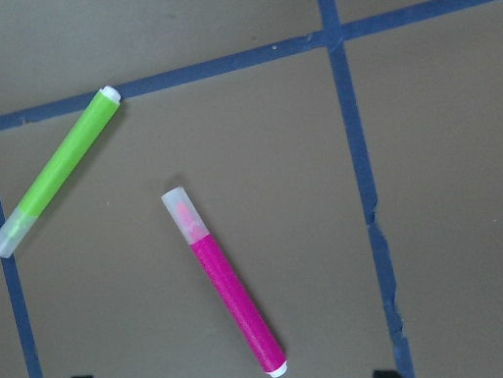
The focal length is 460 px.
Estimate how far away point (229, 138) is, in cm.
28.5
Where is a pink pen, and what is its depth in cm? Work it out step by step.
Position in the image: (268, 351)
Edge pixels: (171, 191), (281, 374)
Size in the image = √((281 - 171)² + (374 - 191)²) = 214 px
True size ≈ 13.3 cm
Distance = focal length × true size / size in the image = 460 × 13.3 / 214 = 28.6 cm
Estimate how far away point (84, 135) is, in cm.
28.6
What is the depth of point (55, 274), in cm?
30.6
